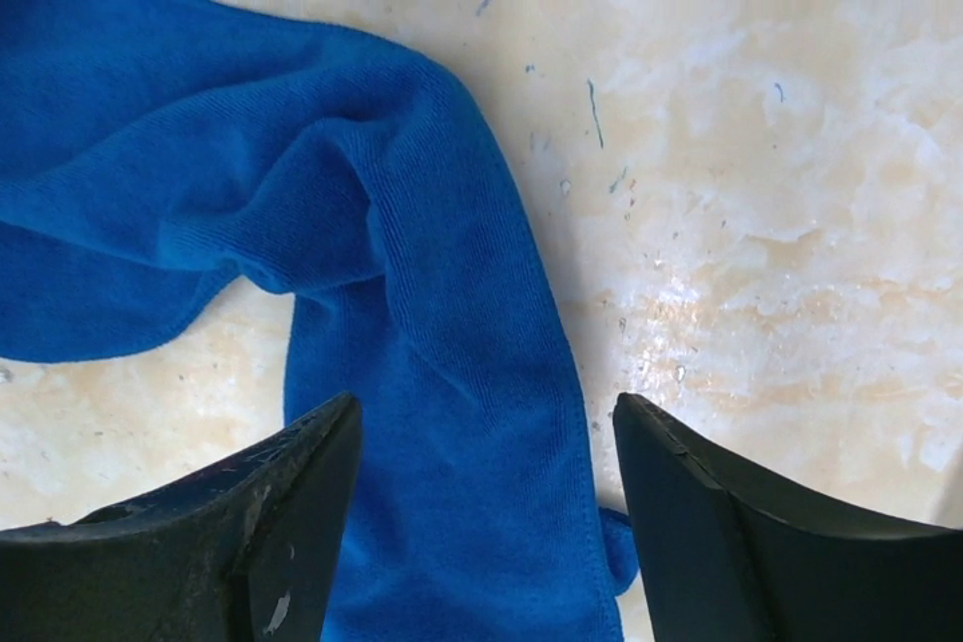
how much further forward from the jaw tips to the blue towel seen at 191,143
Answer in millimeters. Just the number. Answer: 106
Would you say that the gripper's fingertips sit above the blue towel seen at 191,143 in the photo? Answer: no
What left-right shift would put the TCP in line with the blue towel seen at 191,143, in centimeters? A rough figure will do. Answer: 11 to the left
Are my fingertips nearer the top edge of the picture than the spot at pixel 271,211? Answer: no
